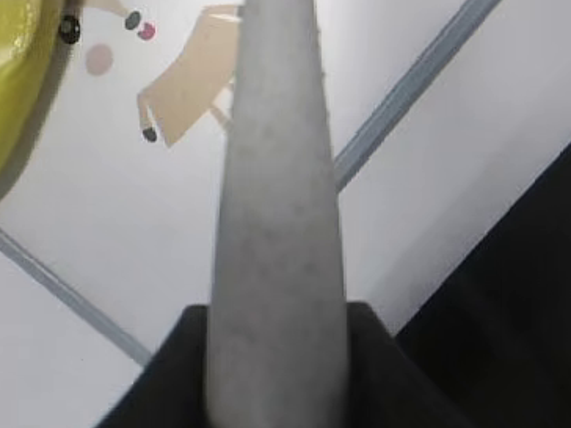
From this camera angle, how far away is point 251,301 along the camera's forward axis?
9.5 cm

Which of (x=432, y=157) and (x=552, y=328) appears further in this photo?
(x=432, y=157)

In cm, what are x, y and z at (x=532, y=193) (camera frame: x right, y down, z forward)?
(9.6, -0.8, 29.8)

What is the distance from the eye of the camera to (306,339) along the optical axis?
94 mm

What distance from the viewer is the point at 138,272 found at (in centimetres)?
32.5

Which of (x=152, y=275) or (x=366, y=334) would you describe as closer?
(x=366, y=334)

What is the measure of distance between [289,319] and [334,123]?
214mm

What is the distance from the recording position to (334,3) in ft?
0.969

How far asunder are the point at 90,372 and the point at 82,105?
117 millimetres

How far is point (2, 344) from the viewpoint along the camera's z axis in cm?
34.6

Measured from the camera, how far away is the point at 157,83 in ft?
1.021

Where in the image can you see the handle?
(276, 204)

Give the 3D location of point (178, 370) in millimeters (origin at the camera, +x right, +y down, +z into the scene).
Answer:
(-13, 19, 95)

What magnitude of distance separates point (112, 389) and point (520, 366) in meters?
0.183

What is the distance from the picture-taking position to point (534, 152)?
29.7cm

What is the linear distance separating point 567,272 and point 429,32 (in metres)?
0.103

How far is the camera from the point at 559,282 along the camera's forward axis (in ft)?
0.823

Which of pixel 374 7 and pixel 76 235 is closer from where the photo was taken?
pixel 374 7
